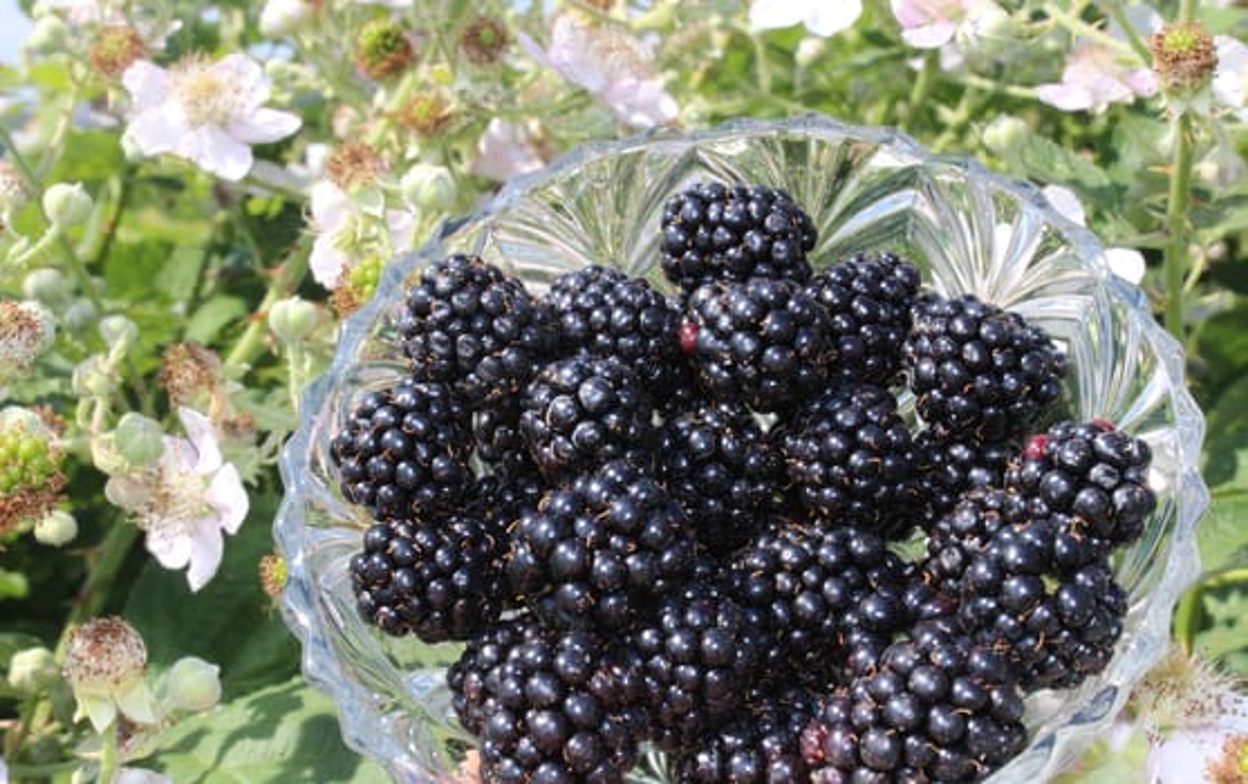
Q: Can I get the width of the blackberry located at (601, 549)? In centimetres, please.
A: 2.1 cm or so.
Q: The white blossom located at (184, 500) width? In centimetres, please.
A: It's about 2.9 cm across.
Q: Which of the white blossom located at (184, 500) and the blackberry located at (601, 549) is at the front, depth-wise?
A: Looks like the blackberry.
